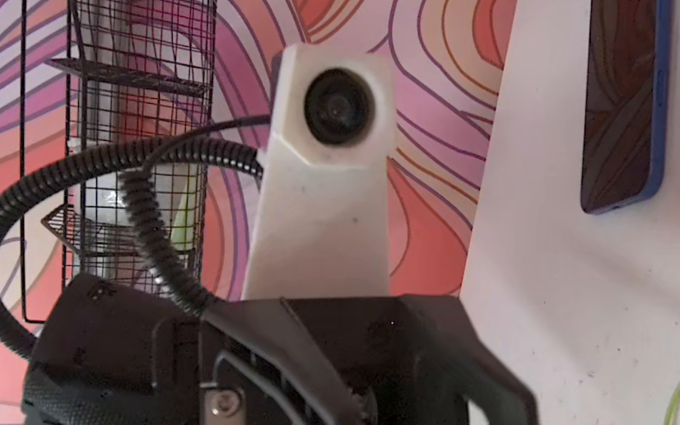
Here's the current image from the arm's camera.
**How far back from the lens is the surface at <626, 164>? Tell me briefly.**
The surface at <626, 164> appears at a camera distance of 0.284 m.

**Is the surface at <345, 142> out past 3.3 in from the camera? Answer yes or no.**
Yes

